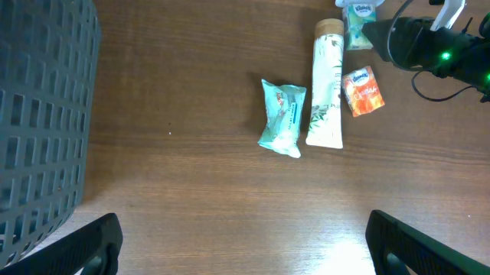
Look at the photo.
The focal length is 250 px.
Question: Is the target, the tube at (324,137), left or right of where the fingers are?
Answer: For the tube at (324,137), it's right.

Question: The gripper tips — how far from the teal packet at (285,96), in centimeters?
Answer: About 31.6 centimeters.

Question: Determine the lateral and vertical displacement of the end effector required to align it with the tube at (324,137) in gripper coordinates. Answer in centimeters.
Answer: Move 12.6 centimeters right and 10.4 centimeters down.

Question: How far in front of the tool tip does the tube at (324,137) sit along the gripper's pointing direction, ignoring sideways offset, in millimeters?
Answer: Approx. 291 millimeters.

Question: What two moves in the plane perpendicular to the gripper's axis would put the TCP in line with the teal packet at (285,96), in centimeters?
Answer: You'd move 6.1 centimeters right and 4.1 centimeters down.

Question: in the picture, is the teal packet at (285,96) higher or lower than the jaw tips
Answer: In the picture, the teal packet at (285,96) appears higher than the jaw tips.

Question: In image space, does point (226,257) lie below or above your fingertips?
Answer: In the photo, point (226,257) is below the fingertips.

